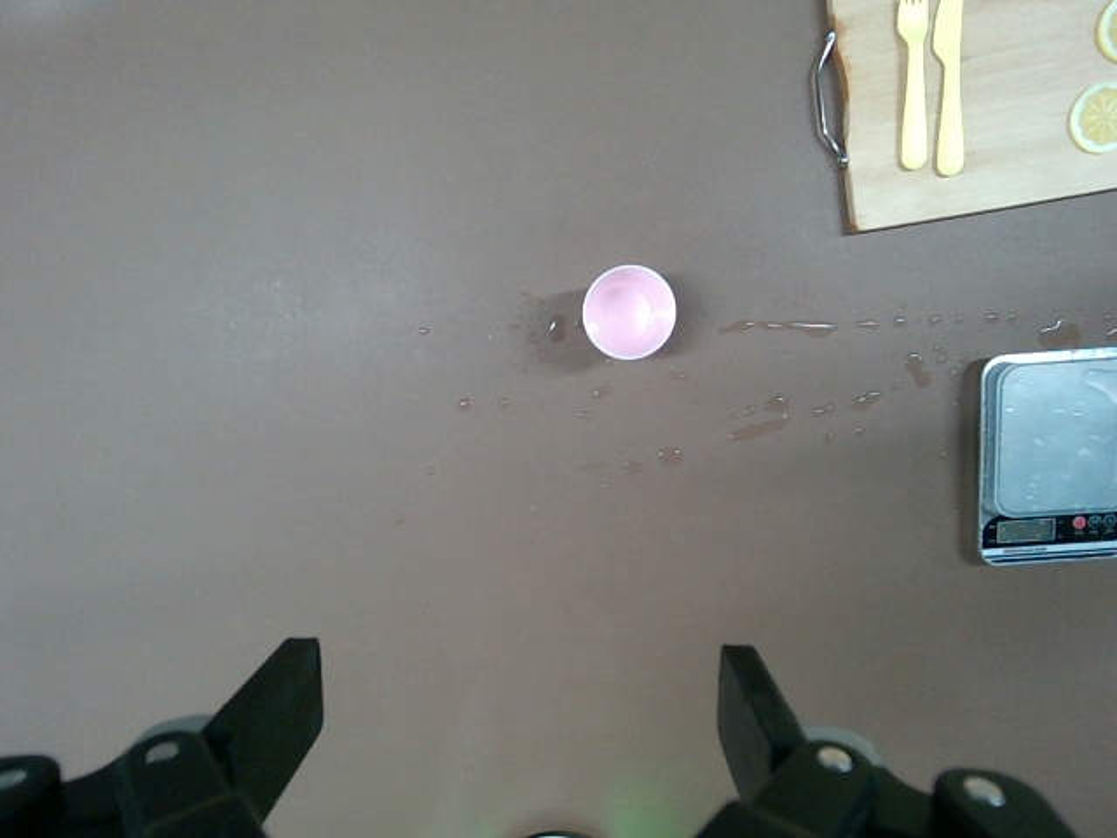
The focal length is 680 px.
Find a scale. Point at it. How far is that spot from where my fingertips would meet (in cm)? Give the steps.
Where the fingertips would meet: pixel (521, 682), depth ≈ 16.4 cm
Scale: pixel (1049, 402), depth ≈ 60.7 cm
Forward = object depth - fingertip depth = 60.7 - 16.4 = 44.3 cm
Right of the fingertips ≈ 45.0 cm
Down from the fingertips ≈ -8.4 cm
Total distance = √(forward² + right² + down²) = √(44.3² + 45.0² + (-8.4)²) = 63.7 cm
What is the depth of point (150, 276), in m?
0.638
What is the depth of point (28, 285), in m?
0.641
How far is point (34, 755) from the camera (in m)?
0.717
